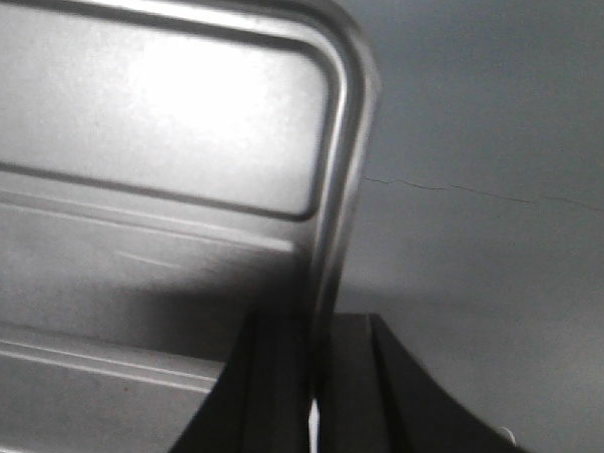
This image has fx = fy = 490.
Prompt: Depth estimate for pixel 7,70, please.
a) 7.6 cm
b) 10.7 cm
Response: b

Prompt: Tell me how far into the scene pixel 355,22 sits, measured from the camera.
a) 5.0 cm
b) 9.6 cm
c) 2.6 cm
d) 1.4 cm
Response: b

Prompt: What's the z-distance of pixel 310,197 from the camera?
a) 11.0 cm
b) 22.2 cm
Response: a

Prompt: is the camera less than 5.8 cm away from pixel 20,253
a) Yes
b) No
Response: b

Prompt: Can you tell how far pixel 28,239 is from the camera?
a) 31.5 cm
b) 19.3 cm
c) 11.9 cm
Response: c

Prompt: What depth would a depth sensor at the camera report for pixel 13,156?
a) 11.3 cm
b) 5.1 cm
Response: a

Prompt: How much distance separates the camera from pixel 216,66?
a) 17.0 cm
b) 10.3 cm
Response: b

